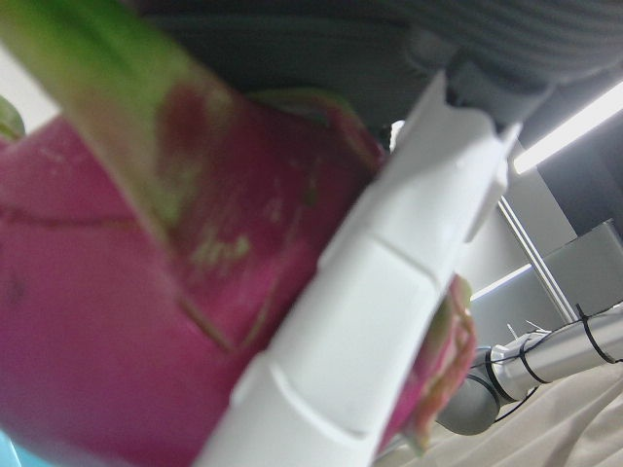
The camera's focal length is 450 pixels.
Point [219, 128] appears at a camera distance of 7.4 centimetres.
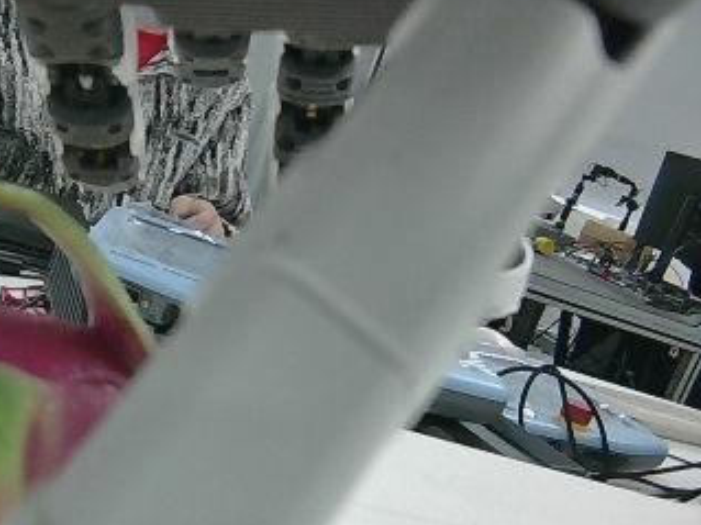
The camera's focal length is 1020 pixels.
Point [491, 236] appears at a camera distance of 6.8 centimetres.
